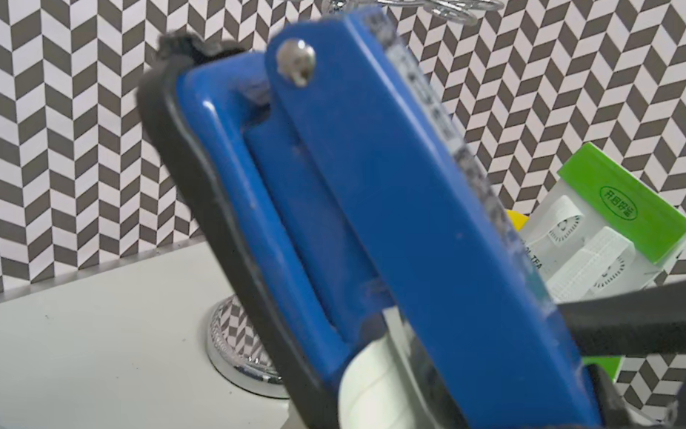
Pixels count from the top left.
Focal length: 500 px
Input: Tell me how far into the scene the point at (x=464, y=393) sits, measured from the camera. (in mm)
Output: 93
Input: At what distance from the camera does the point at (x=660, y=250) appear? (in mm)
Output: 317
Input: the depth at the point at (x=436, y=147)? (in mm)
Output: 84
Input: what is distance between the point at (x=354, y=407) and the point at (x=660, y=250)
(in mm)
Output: 299
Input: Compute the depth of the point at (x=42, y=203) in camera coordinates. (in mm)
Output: 499
